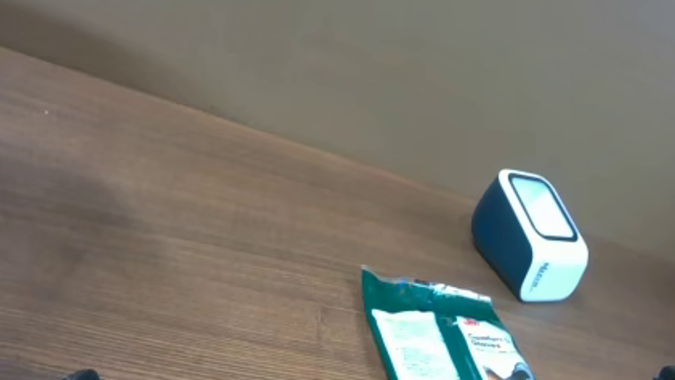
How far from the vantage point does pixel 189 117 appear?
0.580 meters

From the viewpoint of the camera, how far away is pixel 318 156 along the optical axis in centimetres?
61.6

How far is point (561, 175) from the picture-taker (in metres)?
0.672

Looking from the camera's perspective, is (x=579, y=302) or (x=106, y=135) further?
(x=579, y=302)

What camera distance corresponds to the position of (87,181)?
16.52 inches

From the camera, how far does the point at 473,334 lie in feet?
1.299

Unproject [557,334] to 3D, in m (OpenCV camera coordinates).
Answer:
(0.207, 0.136, 0.467)

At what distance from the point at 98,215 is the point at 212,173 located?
4.87 inches

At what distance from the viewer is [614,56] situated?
0.593 metres

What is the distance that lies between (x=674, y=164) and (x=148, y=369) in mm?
691

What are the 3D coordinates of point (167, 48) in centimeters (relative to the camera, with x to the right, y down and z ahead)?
(-17.8, -14.9, 57.5)

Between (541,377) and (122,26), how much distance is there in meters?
0.525

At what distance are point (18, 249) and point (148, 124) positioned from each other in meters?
0.221

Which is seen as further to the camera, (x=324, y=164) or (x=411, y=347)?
(x=324, y=164)

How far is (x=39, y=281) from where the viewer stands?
320 mm

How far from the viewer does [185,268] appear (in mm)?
373

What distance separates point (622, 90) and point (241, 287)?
519 mm

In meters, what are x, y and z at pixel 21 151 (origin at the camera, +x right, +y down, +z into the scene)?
(-0.243, -0.029, 0.425)

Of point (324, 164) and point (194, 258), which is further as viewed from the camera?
point (324, 164)

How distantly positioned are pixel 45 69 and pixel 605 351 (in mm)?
618

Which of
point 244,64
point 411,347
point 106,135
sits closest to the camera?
point 411,347

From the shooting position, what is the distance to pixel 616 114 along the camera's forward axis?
2.067 ft

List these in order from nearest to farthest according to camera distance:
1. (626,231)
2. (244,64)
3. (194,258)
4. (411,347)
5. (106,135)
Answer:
(411,347) → (194,258) → (106,135) → (244,64) → (626,231)
